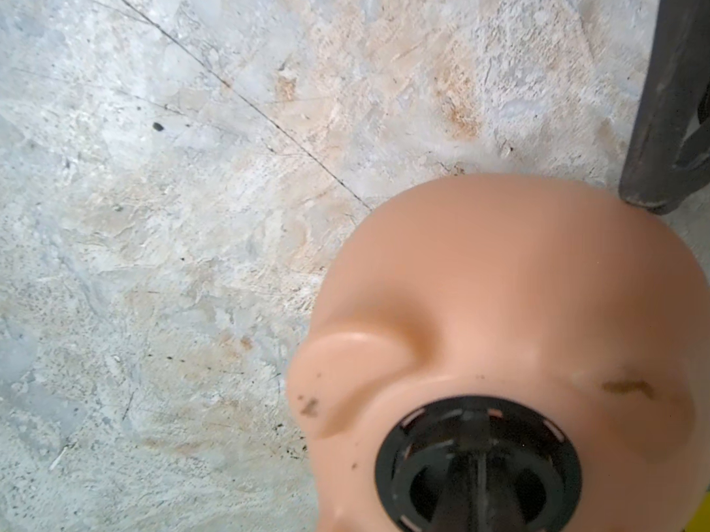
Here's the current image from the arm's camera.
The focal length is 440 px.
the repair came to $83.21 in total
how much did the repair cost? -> the repair cost $83.21.
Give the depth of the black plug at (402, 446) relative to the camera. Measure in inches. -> 4 inches
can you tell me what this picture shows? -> a smooth peach-coloured plastic object, probably a piggy bank, with a round black plug sits on a worn, pale stone-like surface, with a dark gripper finger at the top right.
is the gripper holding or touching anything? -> maybe touching the peach-coloured plastic object
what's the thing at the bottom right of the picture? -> it looks like a peach-coloured plastic piggy bank lying with its black round stopper facing up.
